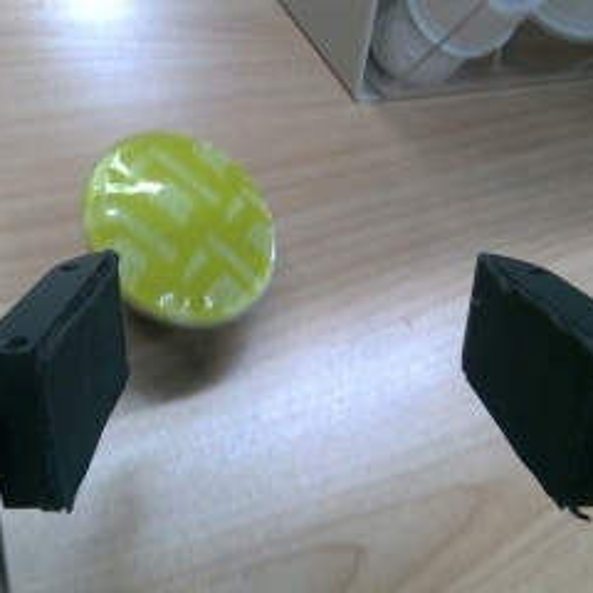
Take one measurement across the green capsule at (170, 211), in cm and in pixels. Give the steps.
True size ~ 5.2 cm
Edge pixels: (124, 141), (237, 315)
Apparent size = sqrt((237 - 124)**2 + (315 - 141)**2) = 207 px
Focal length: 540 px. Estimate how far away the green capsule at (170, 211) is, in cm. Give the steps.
Distance = focal length * true size / apparent size = 540 * 5.2 / 207 = 13.6 cm
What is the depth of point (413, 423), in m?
0.152
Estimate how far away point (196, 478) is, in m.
0.134
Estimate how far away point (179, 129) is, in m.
0.209
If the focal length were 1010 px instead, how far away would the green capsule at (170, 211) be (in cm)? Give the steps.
Distance = focal length * true size / apparent size = 1010 * 5.2 / 207 = 25.4 cm
